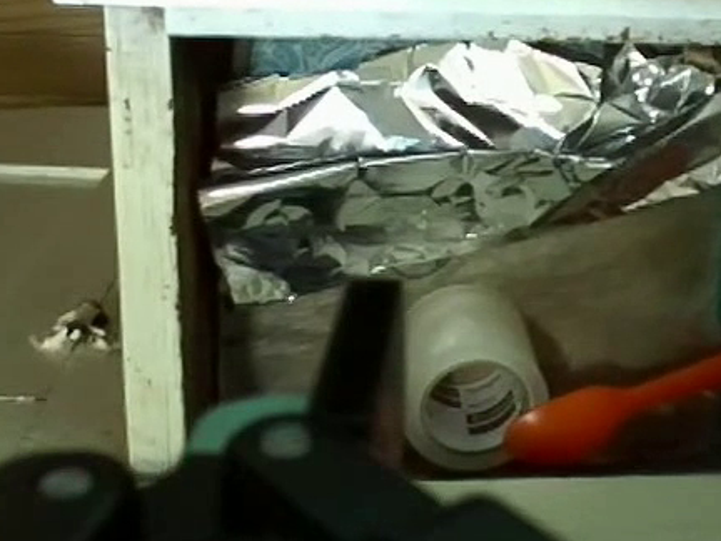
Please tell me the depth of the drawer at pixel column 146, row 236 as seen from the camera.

Estimated at 424 millimetres.

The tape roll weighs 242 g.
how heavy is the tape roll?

242 g

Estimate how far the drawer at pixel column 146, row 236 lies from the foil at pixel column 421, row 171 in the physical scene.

Somewhere around 108 millimetres.

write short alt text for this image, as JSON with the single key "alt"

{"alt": "Gripper reaching toward an open drawer holding crumpled foil, a roll of clear tape and an orange utensil"}

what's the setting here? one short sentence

It's a close view into an open drawer with chipped white paint.

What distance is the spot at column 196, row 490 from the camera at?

About 120 millimetres.

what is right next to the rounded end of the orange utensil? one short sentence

A roll of clear or whitish tape is right next to it.

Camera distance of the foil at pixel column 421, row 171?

Roughly 469 millimetres from the viewpoint.

